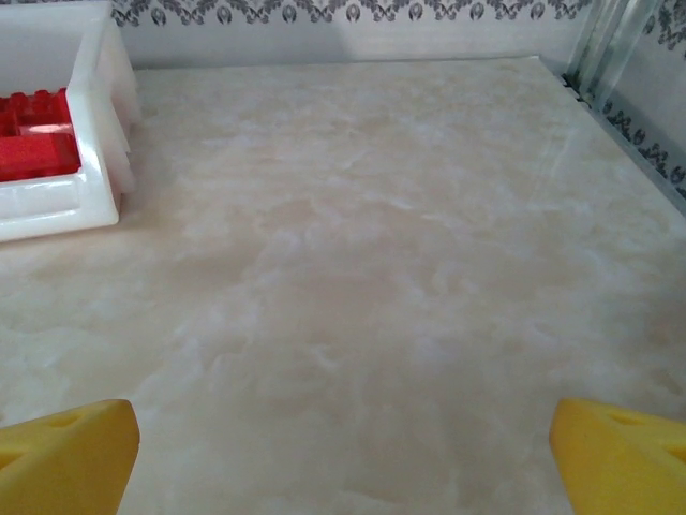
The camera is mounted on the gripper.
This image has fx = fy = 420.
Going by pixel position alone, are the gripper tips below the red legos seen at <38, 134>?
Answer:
yes
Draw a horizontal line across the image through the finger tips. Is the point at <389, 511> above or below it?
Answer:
below
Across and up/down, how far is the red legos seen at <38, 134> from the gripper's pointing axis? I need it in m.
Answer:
left by 0.173, up by 0.035
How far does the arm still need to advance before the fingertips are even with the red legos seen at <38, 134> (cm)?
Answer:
17.6
